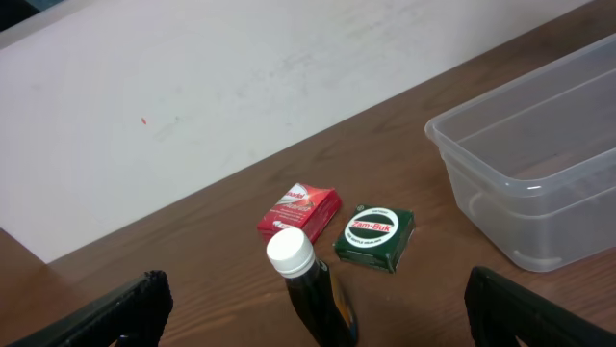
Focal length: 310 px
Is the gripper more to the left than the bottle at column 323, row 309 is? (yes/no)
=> Yes.
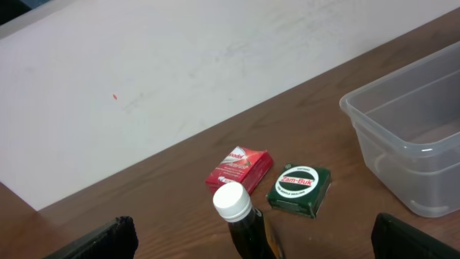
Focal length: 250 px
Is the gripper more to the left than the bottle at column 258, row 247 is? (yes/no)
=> Yes.
